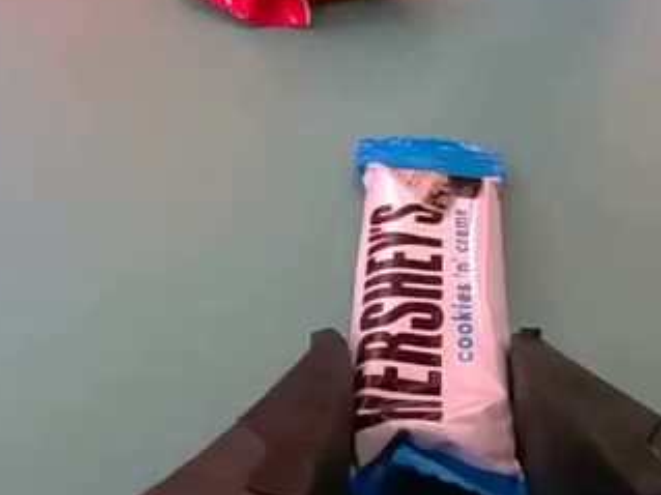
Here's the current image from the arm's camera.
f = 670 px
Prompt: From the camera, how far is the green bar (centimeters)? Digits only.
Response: not in this picture

